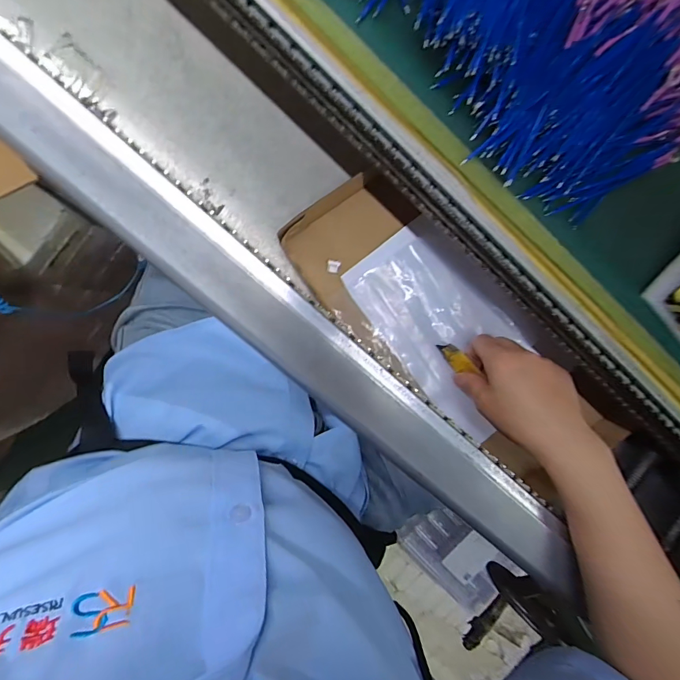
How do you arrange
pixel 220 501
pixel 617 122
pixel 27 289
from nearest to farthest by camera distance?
pixel 220 501, pixel 617 122, pixel 27 289

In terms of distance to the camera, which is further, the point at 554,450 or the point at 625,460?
the point at 625,460

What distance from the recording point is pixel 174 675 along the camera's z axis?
14.4 cm

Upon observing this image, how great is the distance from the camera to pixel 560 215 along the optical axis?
0.281 m

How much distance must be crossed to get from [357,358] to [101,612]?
18.8 centimetres

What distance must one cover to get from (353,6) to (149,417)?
35.9 cm

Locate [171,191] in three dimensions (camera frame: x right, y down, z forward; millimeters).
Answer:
(-108, -95, 252)

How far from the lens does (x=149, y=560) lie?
0.184 meters

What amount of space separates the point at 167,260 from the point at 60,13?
272mm

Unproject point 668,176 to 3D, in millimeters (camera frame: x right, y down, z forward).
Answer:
(306, -152, 366)

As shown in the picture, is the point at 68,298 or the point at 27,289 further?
the point at 68,298

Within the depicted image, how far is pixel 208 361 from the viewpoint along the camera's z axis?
1.248 ft

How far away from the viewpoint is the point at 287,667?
15.6 centimetres

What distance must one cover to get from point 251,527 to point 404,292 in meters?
0.254

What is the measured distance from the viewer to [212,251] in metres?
0.255

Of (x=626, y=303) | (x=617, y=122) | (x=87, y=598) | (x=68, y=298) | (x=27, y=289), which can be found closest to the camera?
(x=87, y=598)

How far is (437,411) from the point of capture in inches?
11.74

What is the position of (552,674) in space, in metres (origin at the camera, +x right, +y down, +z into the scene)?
(0.143, 0.225, 0.264)

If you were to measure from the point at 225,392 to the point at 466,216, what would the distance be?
0.819 ft

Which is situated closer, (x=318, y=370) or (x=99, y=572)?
(x=99, y=572)

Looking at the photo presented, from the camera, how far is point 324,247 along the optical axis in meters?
0.368

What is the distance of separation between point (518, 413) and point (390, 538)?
282mm

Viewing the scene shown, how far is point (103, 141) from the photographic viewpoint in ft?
0.792
